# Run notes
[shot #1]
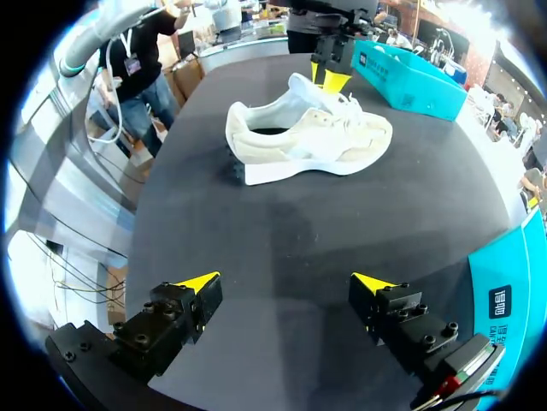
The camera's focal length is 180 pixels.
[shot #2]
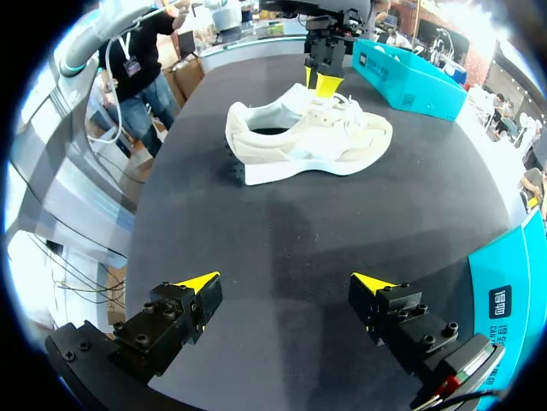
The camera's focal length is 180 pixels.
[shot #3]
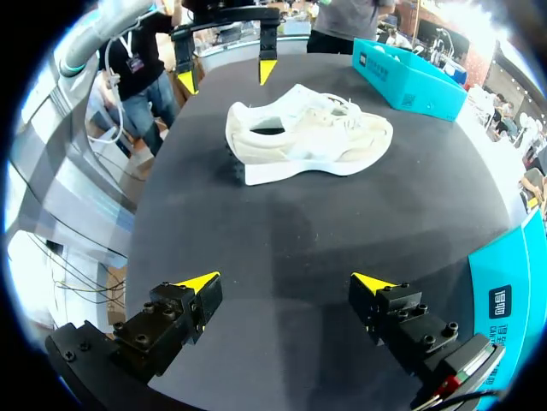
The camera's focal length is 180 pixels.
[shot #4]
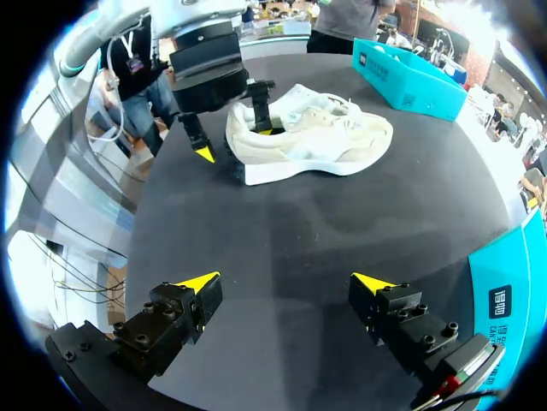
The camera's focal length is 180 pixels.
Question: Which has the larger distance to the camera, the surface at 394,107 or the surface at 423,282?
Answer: I think the surface at 394,107.

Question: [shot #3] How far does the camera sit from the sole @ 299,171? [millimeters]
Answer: 283 mm from the camera.

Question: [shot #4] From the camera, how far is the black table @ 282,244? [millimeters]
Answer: Around 242 mm.

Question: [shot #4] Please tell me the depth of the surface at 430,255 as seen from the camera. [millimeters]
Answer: Around 210 mm.

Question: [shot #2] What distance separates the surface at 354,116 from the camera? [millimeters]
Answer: Maybe 237 mm.

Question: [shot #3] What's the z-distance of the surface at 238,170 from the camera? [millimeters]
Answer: I'd say 306 mm.

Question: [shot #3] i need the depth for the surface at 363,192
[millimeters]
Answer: Looks like 268 mm.

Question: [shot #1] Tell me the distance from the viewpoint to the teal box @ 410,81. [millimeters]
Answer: Depth: 285 mm.

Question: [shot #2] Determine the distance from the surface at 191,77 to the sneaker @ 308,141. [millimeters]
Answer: About 1971 mm.

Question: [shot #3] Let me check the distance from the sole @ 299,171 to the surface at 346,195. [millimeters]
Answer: Looks like 84 mm.

